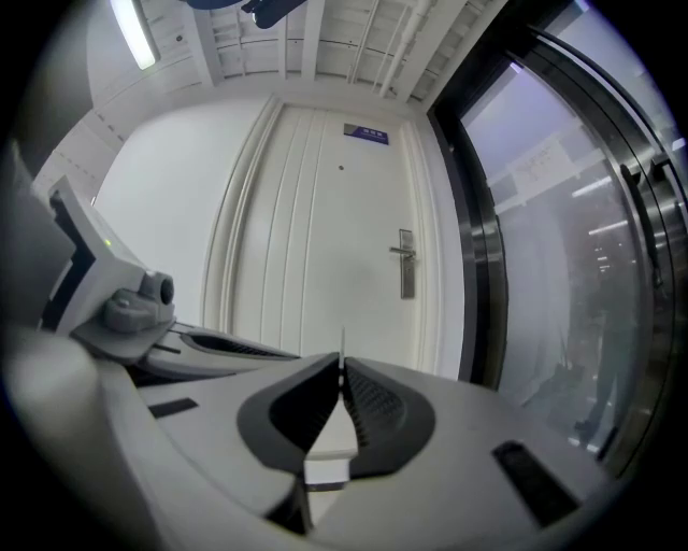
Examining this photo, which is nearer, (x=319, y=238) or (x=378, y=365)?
(x=378, y=365)

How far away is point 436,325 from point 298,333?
0.602 metres

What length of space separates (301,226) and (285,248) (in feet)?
0.372

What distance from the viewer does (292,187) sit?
0.666 metres

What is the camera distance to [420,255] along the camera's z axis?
2.352 feet

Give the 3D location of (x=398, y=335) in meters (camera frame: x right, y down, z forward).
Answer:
(0.240, 0.274, 0.672)

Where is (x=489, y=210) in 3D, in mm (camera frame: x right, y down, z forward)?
(801, -347, 681)

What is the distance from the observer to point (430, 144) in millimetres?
861

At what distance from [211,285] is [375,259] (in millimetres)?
669

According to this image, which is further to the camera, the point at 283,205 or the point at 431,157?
the point at 431,157

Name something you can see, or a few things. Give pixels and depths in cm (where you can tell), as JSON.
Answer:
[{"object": "thin key", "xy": [342, 345]}, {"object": "lock", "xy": [405, 264], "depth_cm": 71.2}]

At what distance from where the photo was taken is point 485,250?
71.4 cm

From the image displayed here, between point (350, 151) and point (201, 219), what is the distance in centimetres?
79.9

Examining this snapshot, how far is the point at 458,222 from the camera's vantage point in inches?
31.21

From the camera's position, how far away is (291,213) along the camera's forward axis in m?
0.650

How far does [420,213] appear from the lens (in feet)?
2.434

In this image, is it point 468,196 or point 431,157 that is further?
point 431,157

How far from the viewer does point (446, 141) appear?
0.811 m
